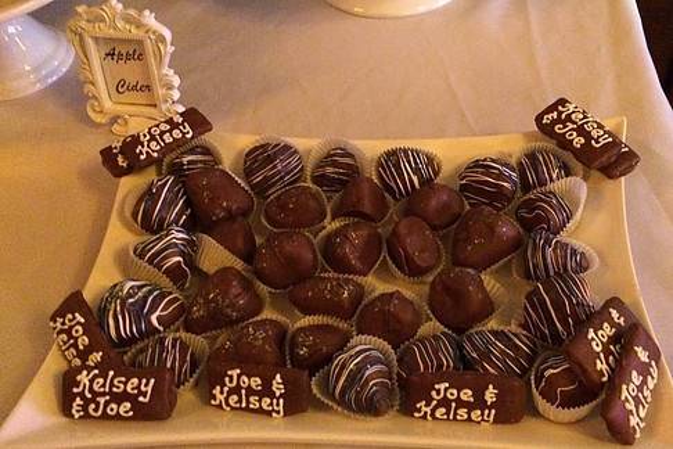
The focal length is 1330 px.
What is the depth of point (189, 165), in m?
0.838
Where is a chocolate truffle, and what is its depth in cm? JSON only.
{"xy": [137, 311], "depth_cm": 75.5}
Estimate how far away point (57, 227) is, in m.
0.851
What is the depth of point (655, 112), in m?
0.904
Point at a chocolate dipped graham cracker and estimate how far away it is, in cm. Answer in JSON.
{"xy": [465, 397], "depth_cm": 70.8}
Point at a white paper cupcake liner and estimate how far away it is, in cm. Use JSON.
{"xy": [573, 243], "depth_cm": 79.0}
